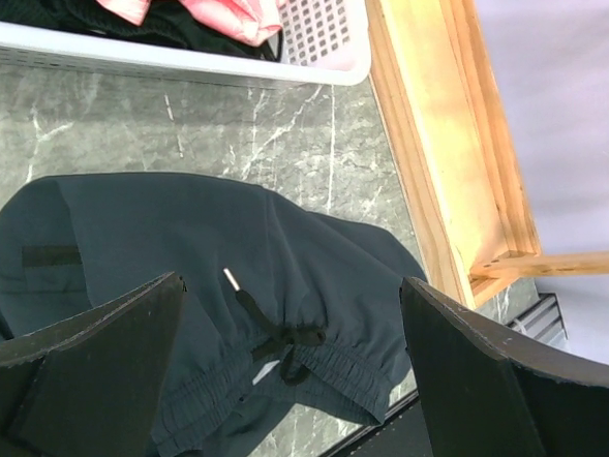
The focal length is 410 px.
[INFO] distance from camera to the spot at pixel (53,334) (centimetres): 8.8
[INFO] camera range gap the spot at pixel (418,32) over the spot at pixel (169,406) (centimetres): 35.4
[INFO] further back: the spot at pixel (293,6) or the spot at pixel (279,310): spot at pixel (293,6)
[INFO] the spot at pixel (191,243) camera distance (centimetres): 31.4
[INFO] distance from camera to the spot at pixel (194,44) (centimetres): 33.4
